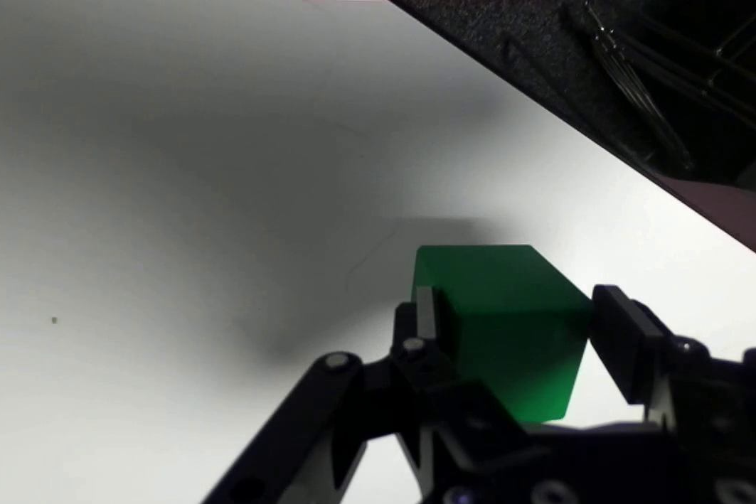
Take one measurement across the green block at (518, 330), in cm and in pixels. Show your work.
Real size ≈ 7.6 cm
Opposite edges: (425, 245), (574, 382)
Size in the image = √((574 − 425)² + (382 − 245)²) = 202 px
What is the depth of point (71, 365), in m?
0.26
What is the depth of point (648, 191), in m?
0.27
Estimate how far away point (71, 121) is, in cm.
19.3
